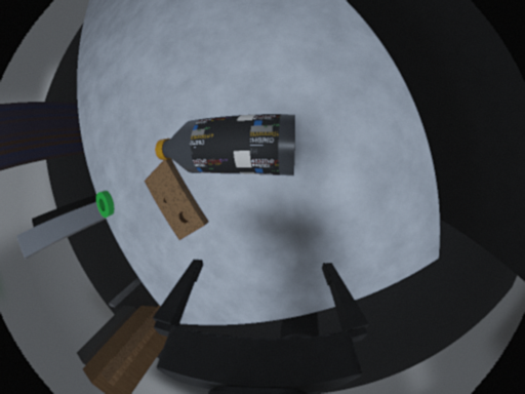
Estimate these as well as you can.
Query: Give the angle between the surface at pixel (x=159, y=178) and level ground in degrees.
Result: Roughly 0°.
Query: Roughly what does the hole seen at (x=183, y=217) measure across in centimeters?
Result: Roughly 2 centimetres.
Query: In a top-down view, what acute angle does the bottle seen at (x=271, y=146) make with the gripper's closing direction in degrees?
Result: Roughly 1°.
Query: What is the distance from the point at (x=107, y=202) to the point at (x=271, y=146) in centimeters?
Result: Roughly 39 centimetres.
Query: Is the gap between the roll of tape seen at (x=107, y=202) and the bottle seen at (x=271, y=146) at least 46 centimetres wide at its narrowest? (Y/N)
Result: N.
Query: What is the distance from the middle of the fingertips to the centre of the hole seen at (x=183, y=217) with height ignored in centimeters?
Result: Roughly 14 centimetres.
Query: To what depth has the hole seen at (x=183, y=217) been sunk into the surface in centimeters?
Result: Roughly 1 centimetre.
